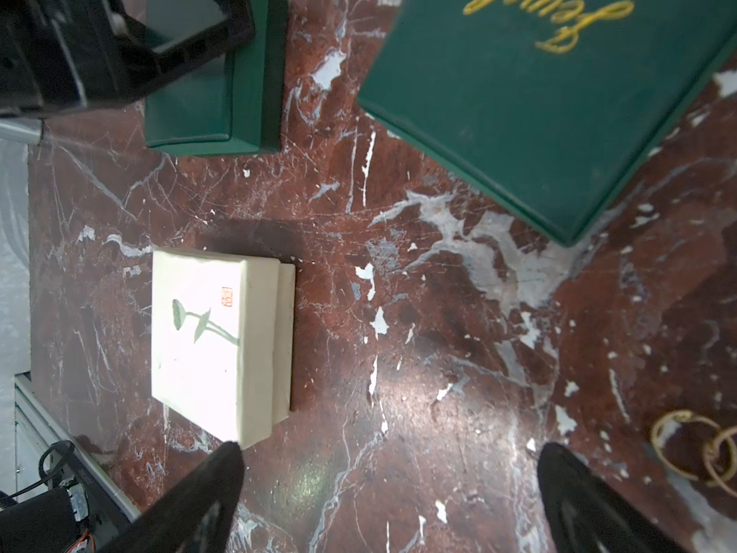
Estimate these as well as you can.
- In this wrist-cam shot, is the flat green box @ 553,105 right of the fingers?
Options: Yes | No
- Yes
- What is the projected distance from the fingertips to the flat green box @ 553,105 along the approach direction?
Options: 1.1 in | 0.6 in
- 1.1 in
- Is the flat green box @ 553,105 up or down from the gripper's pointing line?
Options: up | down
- up
